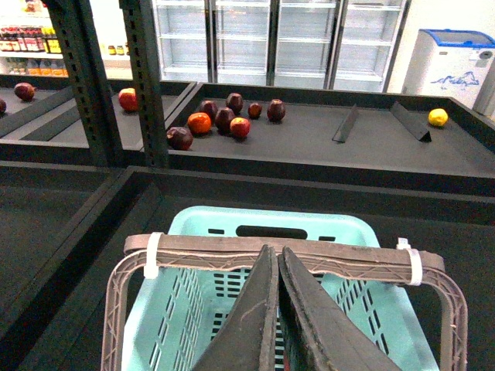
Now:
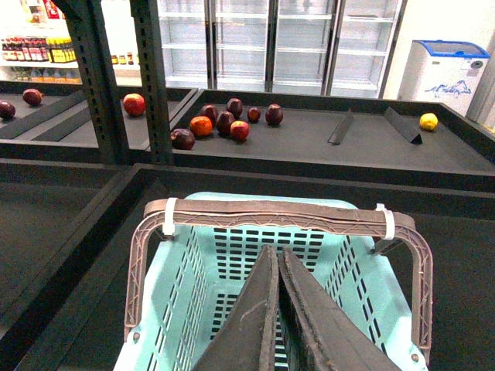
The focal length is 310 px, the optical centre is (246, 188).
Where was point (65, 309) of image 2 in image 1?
[49, 332]
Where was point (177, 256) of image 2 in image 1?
[167, 284]
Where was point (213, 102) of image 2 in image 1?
[213, 96]
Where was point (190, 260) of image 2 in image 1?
[184, 284]
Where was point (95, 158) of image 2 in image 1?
[86, 160]
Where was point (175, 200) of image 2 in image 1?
[159, 236]
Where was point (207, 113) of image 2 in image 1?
[206, 108]
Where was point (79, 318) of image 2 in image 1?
[64, 342]
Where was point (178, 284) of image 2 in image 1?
[168, 315]
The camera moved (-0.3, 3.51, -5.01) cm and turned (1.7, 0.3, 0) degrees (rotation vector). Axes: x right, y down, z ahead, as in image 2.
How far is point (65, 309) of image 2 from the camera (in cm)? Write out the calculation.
In image 1: (49, 332)
Lens distortion: small
Without the rotation = (49, 332) rotated by (-1.7, -0.3, 0) degrees = (44, 344)
Disparity in y = 344 - 309 = 35 px
Pixels from centre = 344 - 188 = 156 px
Depth = (focal length * move down - pixels from centre * move ahead) / disparity = (310 * 3.51 - 156 * (-5.01)) / 35 = (1088.1 - (-781.56)) / 35 = 1869.66 / 35 = 53.4 cm
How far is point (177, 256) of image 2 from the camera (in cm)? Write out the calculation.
In image 1: (167, 284)
Lens distortion: small
Without the rotation = (167, 284) rotated by (-1.7, -0.3, 0) degrees = (164, 294)
Disparity in y = 294 - 256 = 38 px
Pixels from centre = 294 - 188 = 106 px
Depth = (focal length * move down - pixels from centre * move ahead) / disparity = (310 * 3.51 - 106 * (-5.01)) / 38 = (1088.1 - (-531.06)) / 38 = 1619.16 / 38 = 42.6 cm
